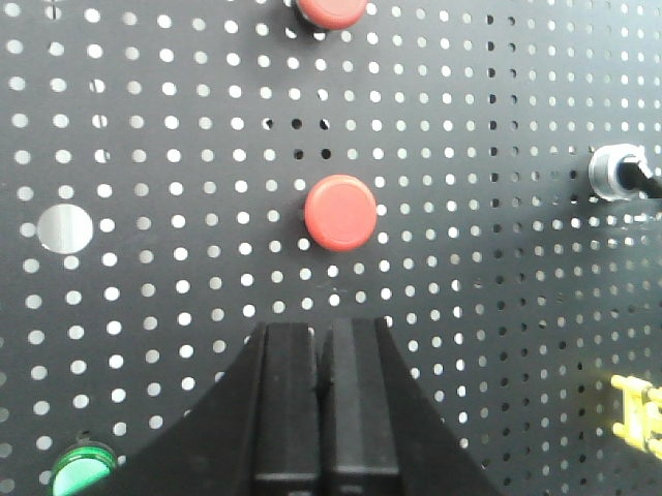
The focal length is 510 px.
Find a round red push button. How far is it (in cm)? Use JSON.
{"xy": [341, 212], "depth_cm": 25.1}
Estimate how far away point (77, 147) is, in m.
0.229
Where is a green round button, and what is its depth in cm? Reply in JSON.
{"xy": [81, 471], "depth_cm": 21.9}
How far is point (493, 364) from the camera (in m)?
0.320
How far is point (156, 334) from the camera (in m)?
0.243
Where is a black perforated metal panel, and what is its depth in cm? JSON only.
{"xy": [186, 311], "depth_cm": 24.8}
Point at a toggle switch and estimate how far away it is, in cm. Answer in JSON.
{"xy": [619, 174], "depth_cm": 32.6}
